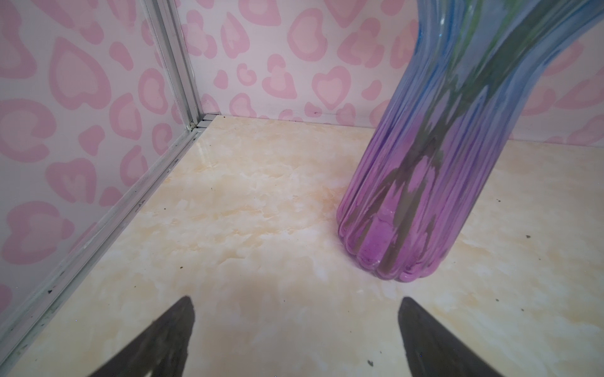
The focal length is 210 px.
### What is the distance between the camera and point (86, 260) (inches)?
9.3 inches.

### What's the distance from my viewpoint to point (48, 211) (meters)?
0.241 meters.

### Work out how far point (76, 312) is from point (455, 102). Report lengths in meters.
0.318 meters.

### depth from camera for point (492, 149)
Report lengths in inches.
5.0 inches.

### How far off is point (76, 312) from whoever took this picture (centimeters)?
18.3 centimeters.

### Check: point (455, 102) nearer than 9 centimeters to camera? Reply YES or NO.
NO.

